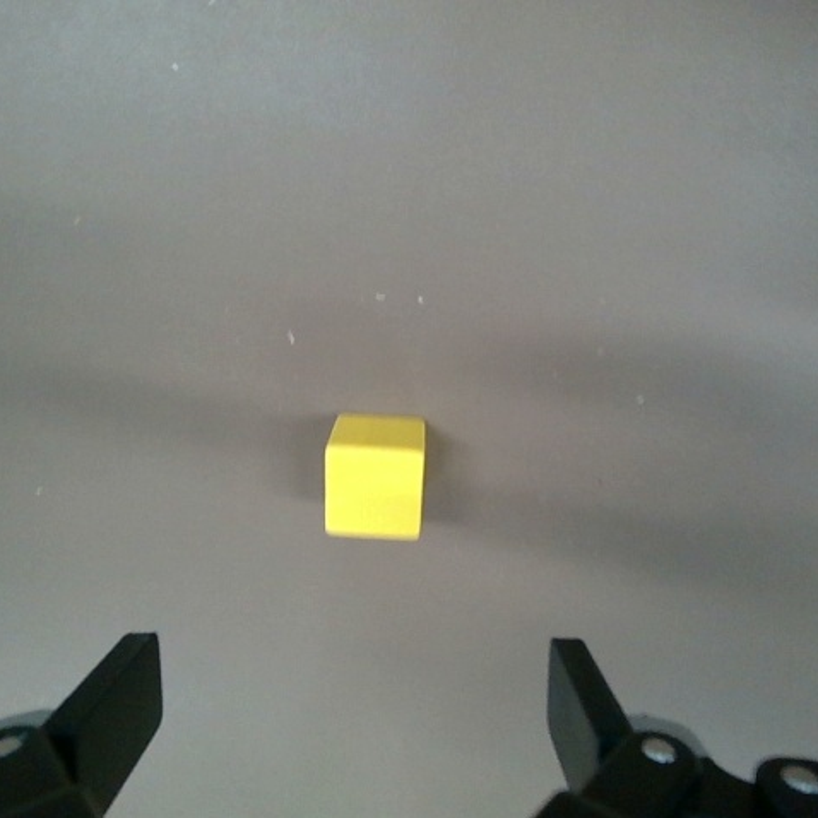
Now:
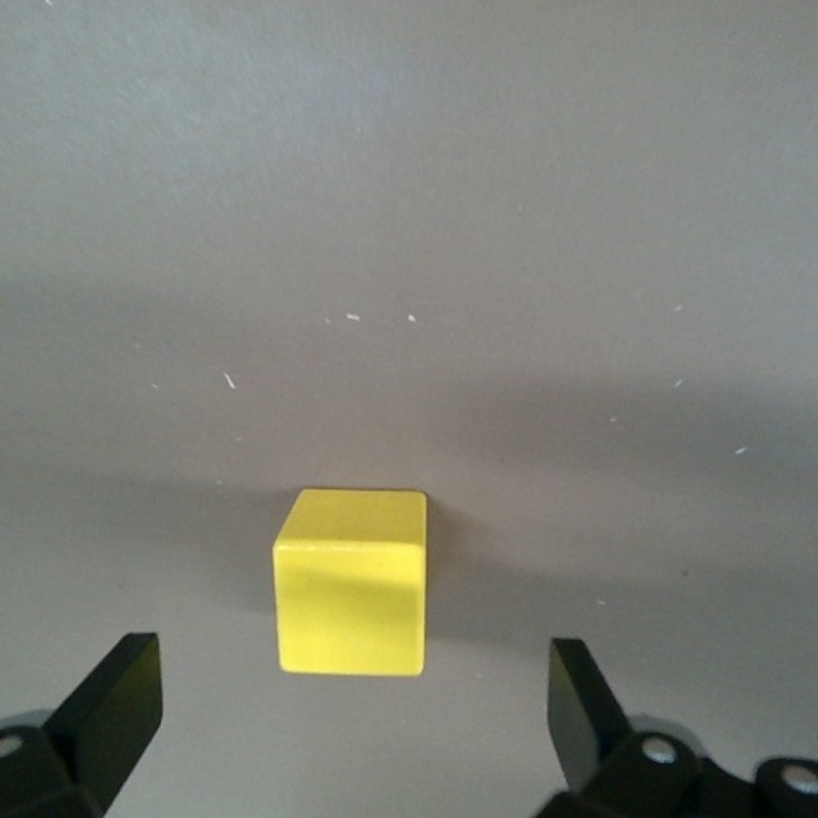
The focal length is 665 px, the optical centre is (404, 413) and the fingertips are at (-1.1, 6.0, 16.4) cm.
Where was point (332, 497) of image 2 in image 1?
[361, 419]
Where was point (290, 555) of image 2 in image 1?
[336, 455]
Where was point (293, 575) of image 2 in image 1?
[338, 469]
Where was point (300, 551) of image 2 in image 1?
[343, 453]
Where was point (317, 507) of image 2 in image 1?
[351, 425]
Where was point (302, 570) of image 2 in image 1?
[343, 466]
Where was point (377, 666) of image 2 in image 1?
[388, 531]
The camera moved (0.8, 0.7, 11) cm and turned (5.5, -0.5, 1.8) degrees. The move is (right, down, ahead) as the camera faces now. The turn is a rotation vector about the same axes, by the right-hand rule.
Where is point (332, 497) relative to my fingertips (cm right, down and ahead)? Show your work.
Match in image 1: (361, 419)
Lens distortion: small
With the camera's turn undone = (361, 419) rotated by (-5.5, 0.5, -1.8) degrees = (368, 484)
Shift in x = 368 − 332 = 36 px
Pixels from centre = 368 − 404 = -36 px
Depth = (focal length × move right − pixels from centre × move ahead) ÷ shift = (665 × 0.8 − (-36) × 11) ÷ 36 = (532 − (-396)) ÷ 36 = 928 ÷ 36 = 25.8 cm
Right of the camera = (x − centre x) × depth ÷ focal length = (332 − 404) × 25.8 ÷ 665 = -2.8 cm
Down from the camera = (y − centre y) × depth ÷ focal length = (497 − 413) × 25.8 ÷ 665 = 3.3 cm
Offset = (right, down, depth) − fingertips = (-2.8, 3.3, 25.8) − (-1.1, 6.0, 16.4) = (-1.7, -2.7, 9.4) cm
Between the fingers? no
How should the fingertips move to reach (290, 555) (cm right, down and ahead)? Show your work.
Match in image 1: (336, 455)
Lens distortion: small
With the camera's turn undone = (336, 455) rotated by (-5.5, 0.5, -1.8) degrees = (344, 522)
Shift in x = 344 − 290 = 54 px
Pixels from centre = 344 − 404 = -60 px
Depth = (focal length × move right − pixels from centre × move ahead) ÷ shift = (665 × 0.8 − (-60) × 11) ÷ 54 = (532 − (-660)) ÷ 54 = 1192 ÷ 54 = 22.1 cm
Right of the camera = (x − centre x) × depth ÷ focal length = (290 − 404) × 22.1 ÷ 665 = -3.8 cm
Down from the camera = (y − centre y) × depth ÷ focal length = (555 − 413) × 22.1 ÷ 665 = 4.7 cm
Offset = (right, down, depth) − fingertips = (-3.8, 4.7, 22.1) − (-1.1, 6.0, 16.4) = (-2.7, -1.3, 5.7) cm
Between the fingers? no
